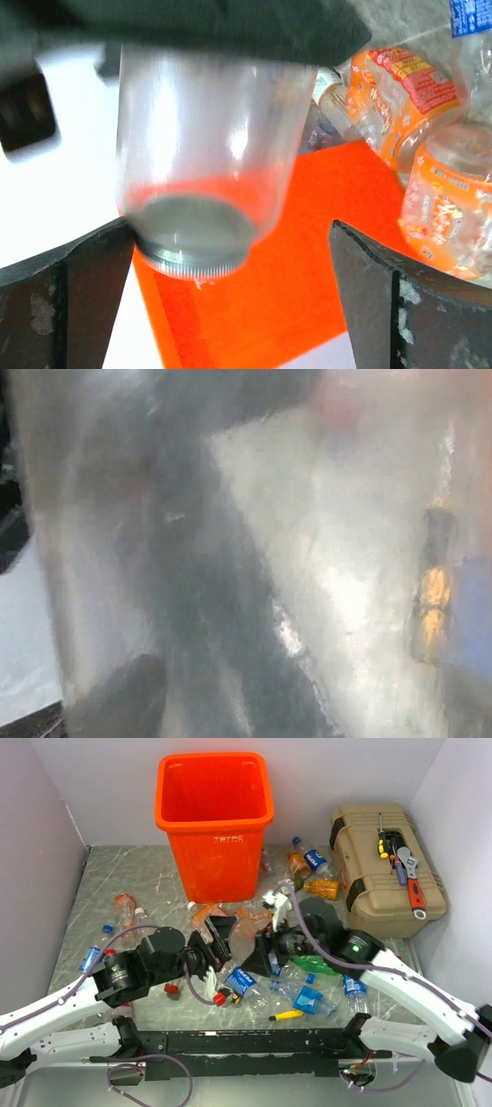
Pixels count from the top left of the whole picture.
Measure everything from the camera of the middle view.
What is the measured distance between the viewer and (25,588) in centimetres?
60.0

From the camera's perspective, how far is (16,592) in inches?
23.86

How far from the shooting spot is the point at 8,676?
23.31 inches

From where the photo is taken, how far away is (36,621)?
1.910 feet

